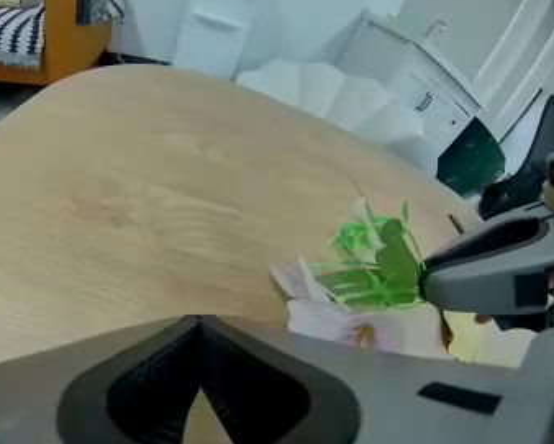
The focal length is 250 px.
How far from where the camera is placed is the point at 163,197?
16.9cm

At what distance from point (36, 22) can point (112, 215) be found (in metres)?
0.858

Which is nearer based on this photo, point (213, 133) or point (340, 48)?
point (213, 133)

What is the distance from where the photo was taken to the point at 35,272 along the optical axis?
0.093 meters

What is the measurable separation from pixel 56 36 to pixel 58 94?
63.0cm

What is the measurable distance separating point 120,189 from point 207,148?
10.2cm

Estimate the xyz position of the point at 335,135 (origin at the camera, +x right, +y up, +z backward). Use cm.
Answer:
(10.1, 14.1, -41.0)

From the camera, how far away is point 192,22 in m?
0.800

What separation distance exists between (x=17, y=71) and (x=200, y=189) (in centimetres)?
88.8

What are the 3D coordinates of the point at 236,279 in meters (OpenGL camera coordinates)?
(-0.025, -0.039, -0.164)

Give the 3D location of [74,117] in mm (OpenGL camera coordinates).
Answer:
(-181, 97, -164)

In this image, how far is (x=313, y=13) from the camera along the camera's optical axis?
1.187 metres

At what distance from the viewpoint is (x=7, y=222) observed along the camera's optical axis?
9.3 centimetres

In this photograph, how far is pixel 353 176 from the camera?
0.345 meters

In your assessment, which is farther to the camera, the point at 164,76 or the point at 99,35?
the point at 99,35

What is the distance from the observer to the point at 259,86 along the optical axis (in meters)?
0.957

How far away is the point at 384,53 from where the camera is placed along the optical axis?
120.4cm

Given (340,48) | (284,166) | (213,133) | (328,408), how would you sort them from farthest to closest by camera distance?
(340,48)
(284,166)
(213,133)
(328,408)

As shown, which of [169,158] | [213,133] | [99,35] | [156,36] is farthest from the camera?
[156,36]

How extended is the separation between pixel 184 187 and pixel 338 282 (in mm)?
143

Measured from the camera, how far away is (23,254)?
0.093 meters

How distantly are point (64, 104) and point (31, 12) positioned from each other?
2.662 feet

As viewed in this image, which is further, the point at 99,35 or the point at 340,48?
the point at 340,48
